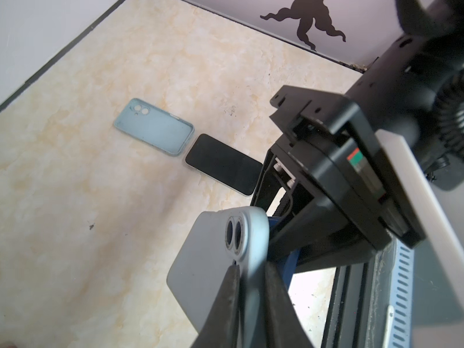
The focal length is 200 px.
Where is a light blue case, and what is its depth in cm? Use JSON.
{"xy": [151, 125], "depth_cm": 40.4}
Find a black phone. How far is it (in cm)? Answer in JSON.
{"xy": [211, 156], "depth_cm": 38.6}
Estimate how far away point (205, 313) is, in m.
0.120
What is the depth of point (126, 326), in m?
0.285
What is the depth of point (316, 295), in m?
0.324
